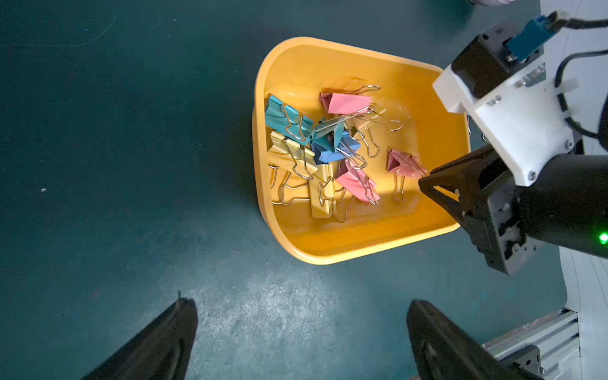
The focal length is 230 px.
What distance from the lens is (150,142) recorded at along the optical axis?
17.9cm

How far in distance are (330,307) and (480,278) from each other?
0.27 meters

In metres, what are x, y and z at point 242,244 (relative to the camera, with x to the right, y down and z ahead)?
(-0.056, 0.046, 0.206)

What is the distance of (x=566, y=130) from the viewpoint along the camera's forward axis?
13.6cm

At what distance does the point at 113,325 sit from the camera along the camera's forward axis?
0.17m

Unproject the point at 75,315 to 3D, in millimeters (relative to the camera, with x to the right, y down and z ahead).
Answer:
(-160, 82, 157)

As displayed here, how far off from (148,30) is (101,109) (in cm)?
7.1

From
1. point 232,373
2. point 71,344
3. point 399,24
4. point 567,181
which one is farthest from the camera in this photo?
point 399,24

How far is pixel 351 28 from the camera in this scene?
10.56 inches

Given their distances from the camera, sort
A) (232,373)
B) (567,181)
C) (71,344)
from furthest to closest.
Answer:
(232,373) → (71,344) → (567,181)

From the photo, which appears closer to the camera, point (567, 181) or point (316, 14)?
point (567, 181)

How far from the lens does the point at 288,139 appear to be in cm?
21.3

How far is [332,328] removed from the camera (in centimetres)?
24.1

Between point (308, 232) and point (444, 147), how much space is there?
19.1 centimetres

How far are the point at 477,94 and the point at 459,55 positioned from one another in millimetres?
27

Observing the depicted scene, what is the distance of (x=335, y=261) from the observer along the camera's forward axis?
0.549 ft

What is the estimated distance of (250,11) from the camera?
0.712ft

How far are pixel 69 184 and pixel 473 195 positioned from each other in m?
0.28

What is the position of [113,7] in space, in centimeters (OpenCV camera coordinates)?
(-14.8, -13.3, 17.2)

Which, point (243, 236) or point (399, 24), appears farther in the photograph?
point (399, 24)

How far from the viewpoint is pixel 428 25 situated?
32.8 centimetres

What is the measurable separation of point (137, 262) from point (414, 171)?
296 millimetres
